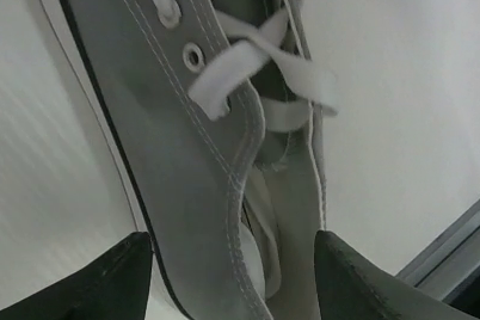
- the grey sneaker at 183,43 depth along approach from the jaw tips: 0.044 m
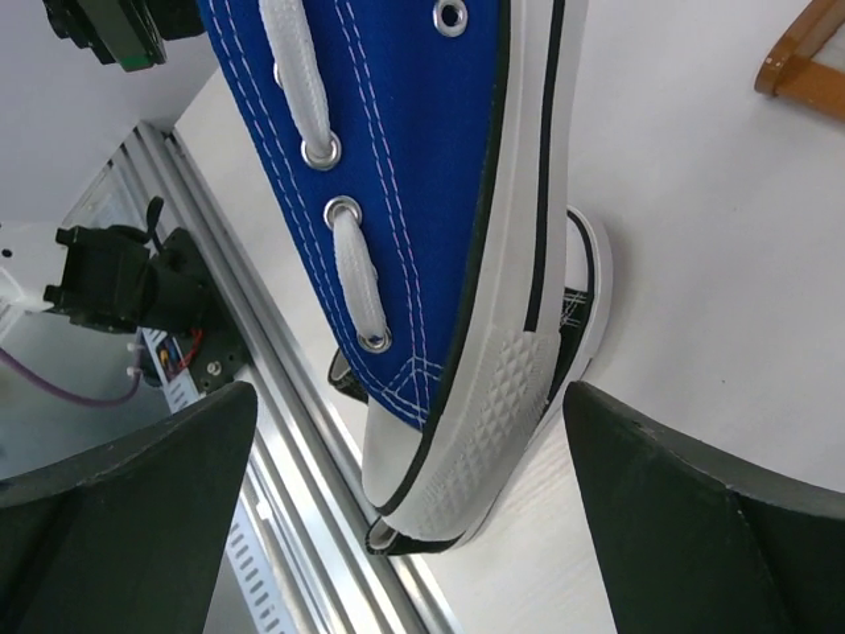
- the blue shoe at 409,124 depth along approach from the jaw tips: 0.034 m
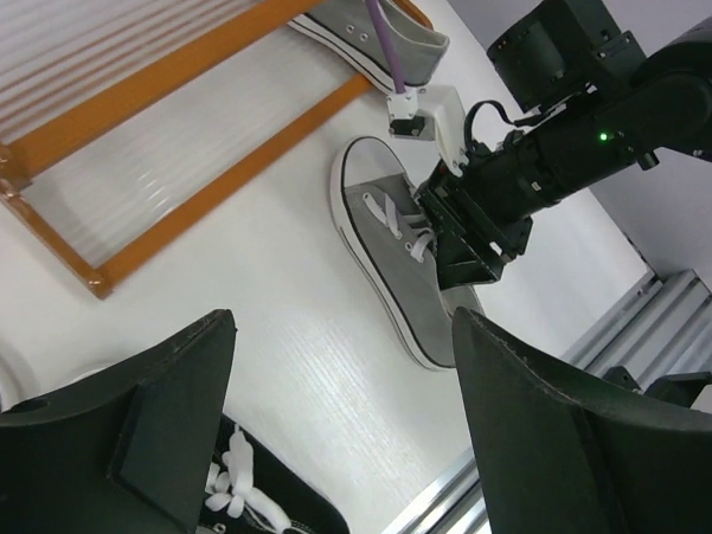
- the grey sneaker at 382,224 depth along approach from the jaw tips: 0.230 m
